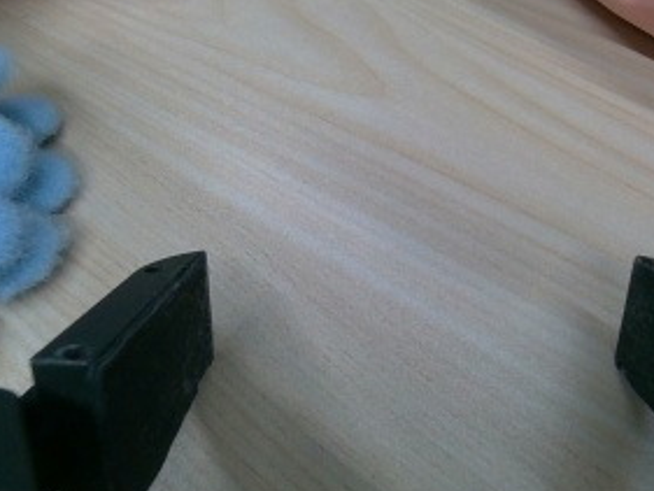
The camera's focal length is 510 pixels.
From where this photo was taken, how far away is the spot at (x=515, y=408)?

About 3.8 inches.

How far from the camera would you say the spot at (x=322, y=215) is?

About 4.7 inches.

Please estimate how far the spot at (x=322, y=215) lies from the spot at (x=401, y=175).

About 0.9 inches.

What is the depth value of the spot at (x=443, y=429)?

About 3.7 inches.

